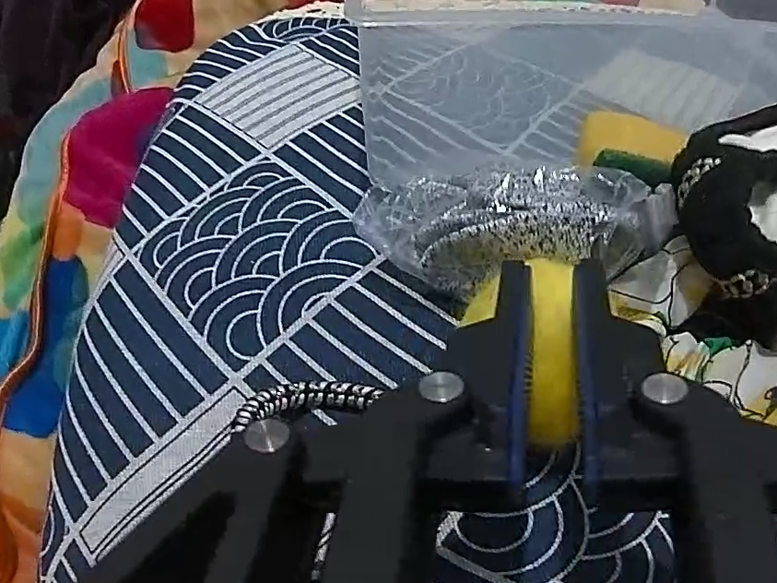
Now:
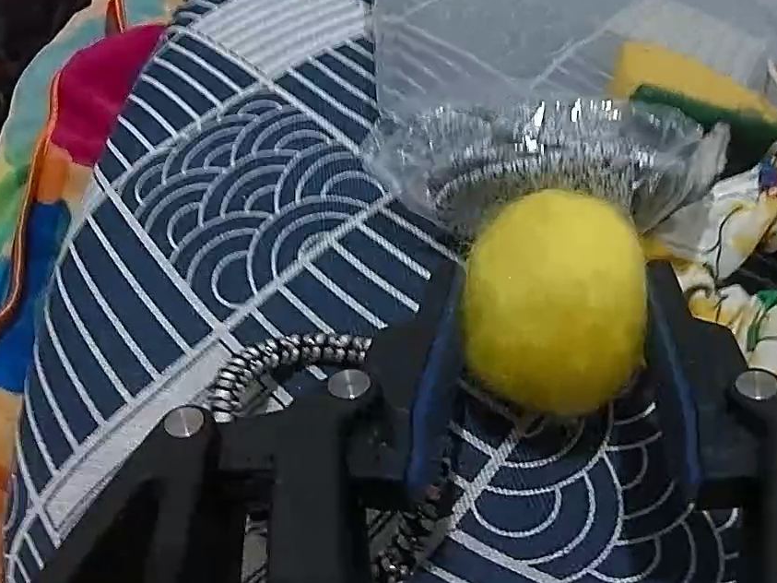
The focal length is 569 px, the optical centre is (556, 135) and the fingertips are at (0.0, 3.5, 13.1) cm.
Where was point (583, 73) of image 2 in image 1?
[558, 135]
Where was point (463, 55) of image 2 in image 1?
[446, 123]
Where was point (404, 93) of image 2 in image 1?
[392, 161]
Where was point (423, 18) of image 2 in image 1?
[410, 87]
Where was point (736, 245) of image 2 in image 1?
[687, 296]
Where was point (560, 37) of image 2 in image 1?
[539, 100]
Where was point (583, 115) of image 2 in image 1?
[546, 180]
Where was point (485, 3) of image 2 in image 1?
[469, 68]
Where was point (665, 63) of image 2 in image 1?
[628, 127]
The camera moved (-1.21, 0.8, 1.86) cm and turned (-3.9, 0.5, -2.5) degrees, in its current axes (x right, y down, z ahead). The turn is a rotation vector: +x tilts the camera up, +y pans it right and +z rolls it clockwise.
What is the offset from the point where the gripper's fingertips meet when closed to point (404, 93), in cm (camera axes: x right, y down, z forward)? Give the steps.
Same point in image 1: (392, 161)
Lens distortion: too large to triangulate
Estimated depth ≈ 18.6 cm
Right of the camera = (x - centre x) · depth / focal length = (404 - 556) · 18.6 / 569 = -5.0 cm
Down from the camera = (y - centre y) · depth / focal length = (93 - 135) · 18.6 / 569 = -1.4 cm
Offset = (right, down, depth) - fingertips = (-5.0, -1.4, 18.6) - (0.0, 3.5, 13.1) = (-5.0, -4.9, 5.5) cm
Would the fingertips close on that exact spot? no
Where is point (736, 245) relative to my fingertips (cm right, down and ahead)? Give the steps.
Same point in image 1: (687, 296)
Lens distortion: small
With the camera's turn undone = (687, 296) rotated by (3.9, -0.5, 2.5) degrees = (673, 260)
Disparity in x = 673 - 736 = -63 px
Pixels from centre = 673 - 556 = 117 px
Depth = (focal length · move right - pixels from centre · move ahead) / disparity = (569 · (-1.21) - 117 · 1.86) / (-63) = (-688.49 - 217.62) / (-63) = -906.11 / (-63) = 14.4 cm
Right of the camera ≈ 4.8 cm
Down from the camera ≈ 2.9 cm
Offset = (right, down, depth) - fingertips = (4.8, 2.9, 14.4) - (0.0, 3.5, 13.1) = (4.8, -0.6, 1.3) cm
Would the fingertips close on that exact spot? maybe
